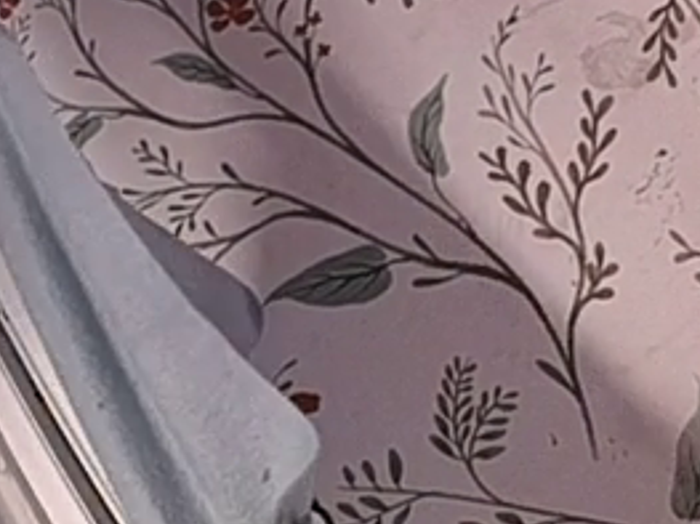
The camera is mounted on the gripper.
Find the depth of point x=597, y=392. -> 8.1 in
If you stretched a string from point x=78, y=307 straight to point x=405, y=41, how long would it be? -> 6.0 in
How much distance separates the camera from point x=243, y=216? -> 9.6 in
